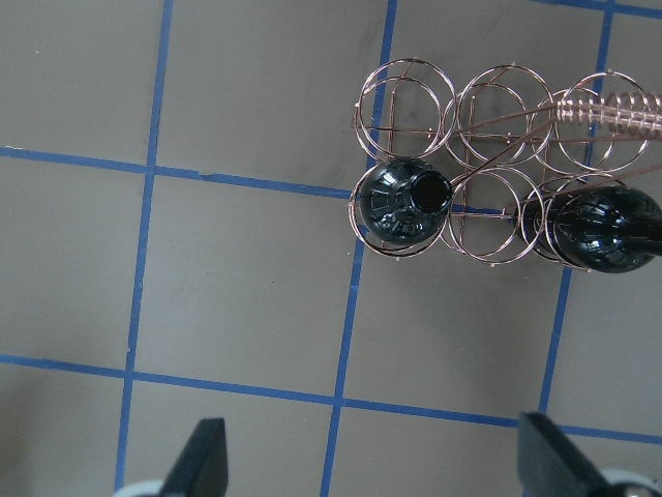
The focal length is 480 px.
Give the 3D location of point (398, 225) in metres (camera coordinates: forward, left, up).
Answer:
(0.369, -0.048, 0.016)

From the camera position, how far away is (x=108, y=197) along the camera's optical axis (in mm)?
538

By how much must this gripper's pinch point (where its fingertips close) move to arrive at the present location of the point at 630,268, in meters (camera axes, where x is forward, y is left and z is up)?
(0.214, -0.219, 0.042)

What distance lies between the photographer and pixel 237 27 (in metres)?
0.522

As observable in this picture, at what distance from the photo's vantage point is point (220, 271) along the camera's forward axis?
1.785 ft

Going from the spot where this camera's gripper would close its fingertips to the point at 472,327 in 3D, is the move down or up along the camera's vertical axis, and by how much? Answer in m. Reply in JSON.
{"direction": "down", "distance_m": 0.034}

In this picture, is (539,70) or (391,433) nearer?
(539,70)

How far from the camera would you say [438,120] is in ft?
1.742

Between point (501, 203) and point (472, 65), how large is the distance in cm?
15.5

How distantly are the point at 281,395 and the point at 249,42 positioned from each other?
0.398 m

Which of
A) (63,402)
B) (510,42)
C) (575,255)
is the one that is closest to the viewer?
(575,255)

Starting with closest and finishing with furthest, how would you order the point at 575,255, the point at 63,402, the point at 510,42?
the point at 575,255, the point at 510,42, the point at 63,402

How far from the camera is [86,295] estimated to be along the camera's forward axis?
21.53 inches

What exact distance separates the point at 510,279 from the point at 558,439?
17.37 inches

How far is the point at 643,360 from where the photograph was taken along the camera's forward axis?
551mm

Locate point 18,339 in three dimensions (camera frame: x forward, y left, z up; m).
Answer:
(0.551, 0.370, -0.109)

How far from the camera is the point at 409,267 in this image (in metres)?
0.543

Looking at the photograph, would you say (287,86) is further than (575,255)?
Yes

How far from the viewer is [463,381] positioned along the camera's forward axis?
0.554m

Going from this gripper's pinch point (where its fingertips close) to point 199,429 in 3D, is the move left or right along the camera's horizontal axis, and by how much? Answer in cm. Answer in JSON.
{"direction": "left", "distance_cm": 5.0}

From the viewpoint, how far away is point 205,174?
0.535 metres

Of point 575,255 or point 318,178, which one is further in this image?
point 318,178

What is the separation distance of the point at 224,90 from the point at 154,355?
31.2 cm

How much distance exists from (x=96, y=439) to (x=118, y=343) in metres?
0.120

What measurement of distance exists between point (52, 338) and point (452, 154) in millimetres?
501

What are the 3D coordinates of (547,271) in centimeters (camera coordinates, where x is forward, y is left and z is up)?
(54.3, -23.9, -3.0)

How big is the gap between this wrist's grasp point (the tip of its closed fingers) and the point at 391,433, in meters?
0.434
